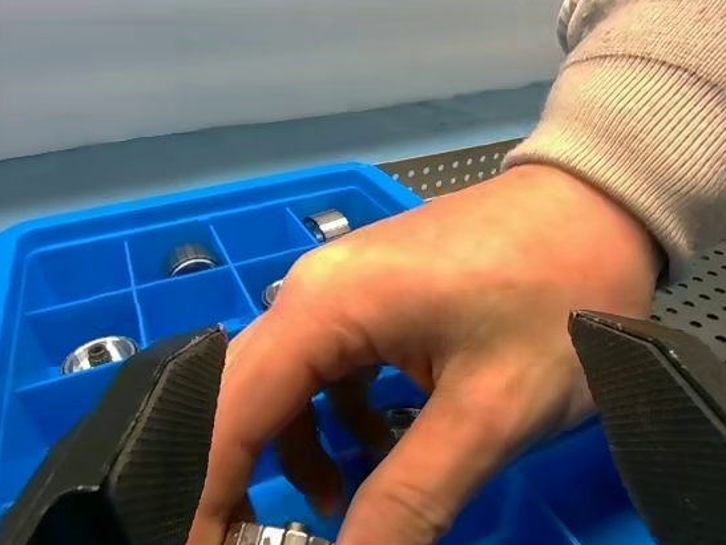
Estimate depth: the spot at pixel x=168, y=414. (Unit: mm) Answer in a sentence.
Answer:
Its depth is about 75 mm.
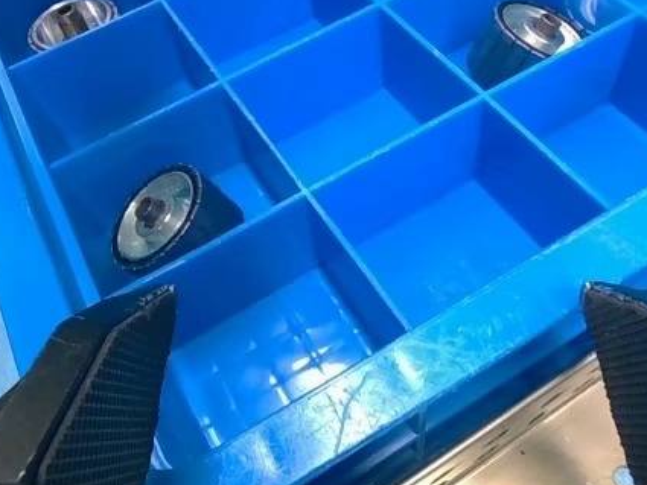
Estimate depth: the spot at pixel x=455, y=116. (Unit: mm) Answer in a sentence.
Answer:
Its depth is about 163 mm.
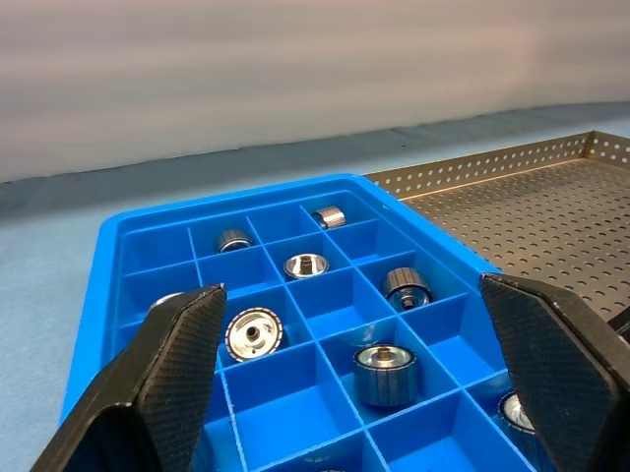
Estimate depth: the spot at pixel x=281, y=250. (Unit: mm) Answer in a sentence.
Answer:
Its depth is about 303 mm.
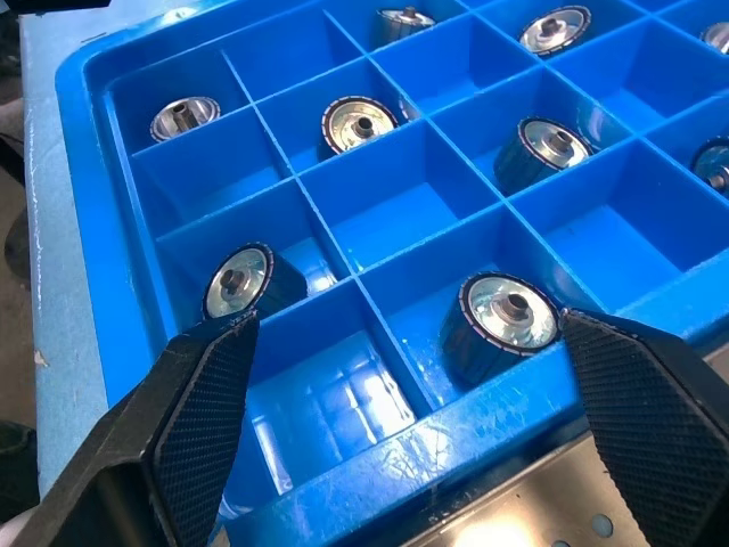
Estimate depth: the spot at pixel x=78, y=296. (Unit: mm) Answer in a sentence.
Answer:
Its depth is about 210 mm.
